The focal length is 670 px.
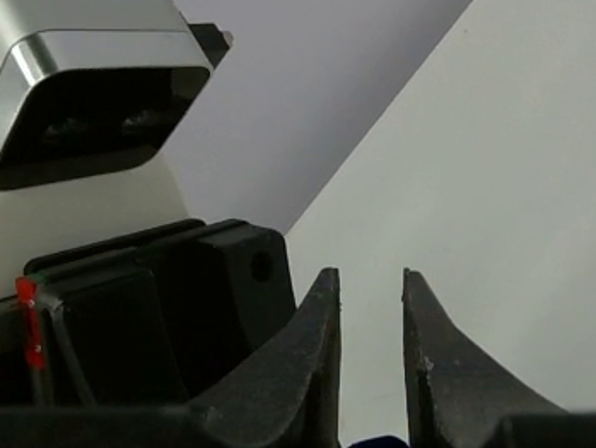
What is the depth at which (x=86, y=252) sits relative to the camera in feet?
0.537

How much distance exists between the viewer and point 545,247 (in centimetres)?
44.4

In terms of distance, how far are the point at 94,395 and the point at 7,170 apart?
49 mm

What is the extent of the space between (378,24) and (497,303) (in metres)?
0.413

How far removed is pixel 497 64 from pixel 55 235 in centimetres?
53.9

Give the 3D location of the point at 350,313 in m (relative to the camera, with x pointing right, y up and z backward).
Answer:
(0.045, -0.074, -0.556)

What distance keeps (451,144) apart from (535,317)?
22.0 centimetres

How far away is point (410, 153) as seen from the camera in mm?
632

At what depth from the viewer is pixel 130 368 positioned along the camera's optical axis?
145 millimetres

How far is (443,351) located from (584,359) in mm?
316

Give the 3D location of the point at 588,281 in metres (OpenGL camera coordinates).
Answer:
(0.182, -0.036, -0.402)

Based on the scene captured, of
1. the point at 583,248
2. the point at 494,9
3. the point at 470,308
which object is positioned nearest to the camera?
the point at 583,248

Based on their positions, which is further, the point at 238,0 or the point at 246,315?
the point at 238,0

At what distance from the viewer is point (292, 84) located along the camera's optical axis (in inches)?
28.60

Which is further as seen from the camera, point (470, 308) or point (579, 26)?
point (579, 26)

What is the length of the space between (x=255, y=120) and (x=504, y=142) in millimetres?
286

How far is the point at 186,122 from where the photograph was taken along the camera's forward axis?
2.281 ft

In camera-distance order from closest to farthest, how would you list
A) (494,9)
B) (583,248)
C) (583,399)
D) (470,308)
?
1. (583,399)
2. (583,248)
3. (470,308)
4. (494,9)

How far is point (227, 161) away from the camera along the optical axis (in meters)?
0.722

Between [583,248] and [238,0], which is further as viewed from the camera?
[238,0]

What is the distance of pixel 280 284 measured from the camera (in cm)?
17.5

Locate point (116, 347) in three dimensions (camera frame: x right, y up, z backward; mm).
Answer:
(-37, -25, -144)

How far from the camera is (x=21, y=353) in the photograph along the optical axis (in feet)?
0.503
